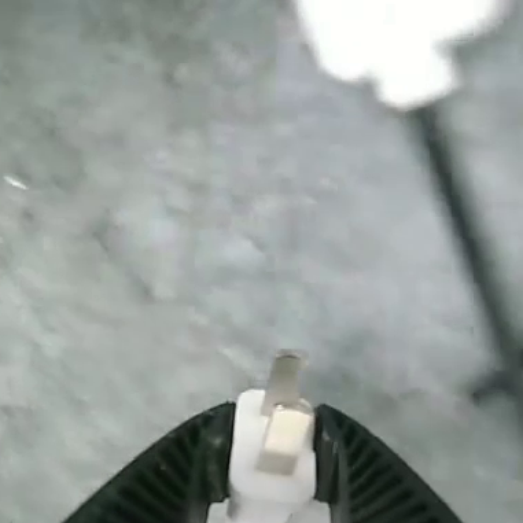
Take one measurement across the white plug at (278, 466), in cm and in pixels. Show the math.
True size ≈ 1.6 cm
Opposite edges: (231, 461), (314, 470)
Size in the image = √((314 − 231)² + (470 − 461)²) = 83 px
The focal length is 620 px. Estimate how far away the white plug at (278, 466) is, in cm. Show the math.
Depth = focal length × true size ÷ size in the image = 620 × 1.6 ÷ 83 = 12.0 cm
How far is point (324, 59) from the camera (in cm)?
11.5
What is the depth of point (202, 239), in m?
0.129
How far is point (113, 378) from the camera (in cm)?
14.3
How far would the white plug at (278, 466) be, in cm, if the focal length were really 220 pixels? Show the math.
Depth = focal length × true size ÷ size in the image = 220 × 1.6 ÷ 83 = 4.2 cm
